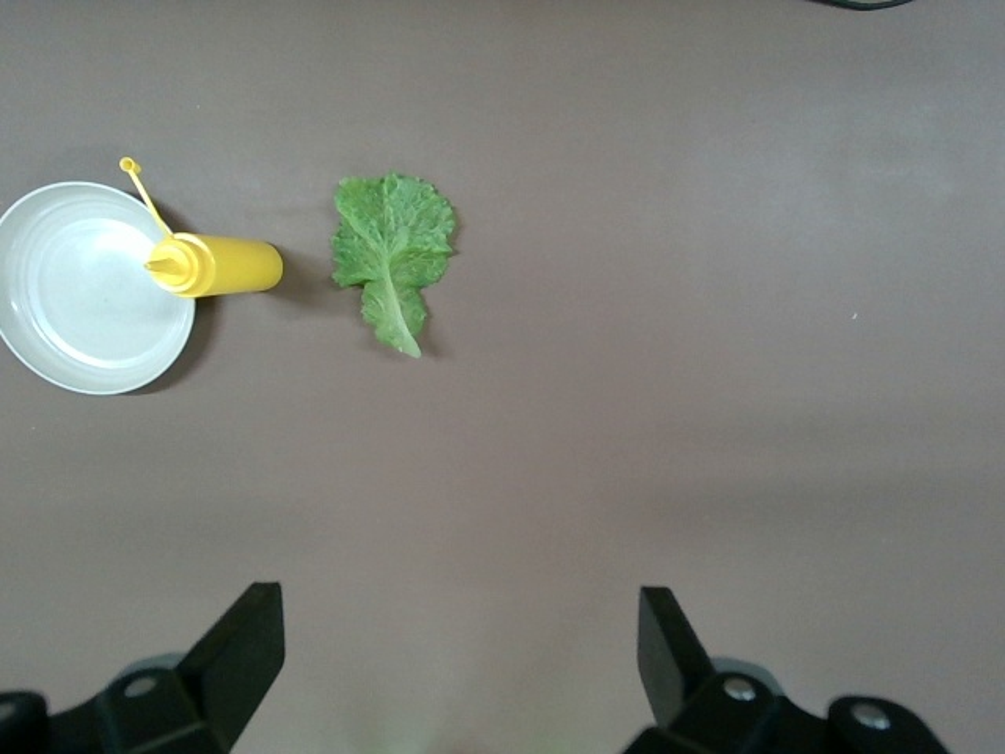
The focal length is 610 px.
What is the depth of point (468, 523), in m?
0.621
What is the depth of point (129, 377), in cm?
58.6
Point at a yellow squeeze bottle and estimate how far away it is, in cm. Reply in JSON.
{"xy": [190, 266], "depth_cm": 43.6}
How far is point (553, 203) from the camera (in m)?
0.568
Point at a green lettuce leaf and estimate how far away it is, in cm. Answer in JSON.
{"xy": [393, 236], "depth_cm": 55.9}
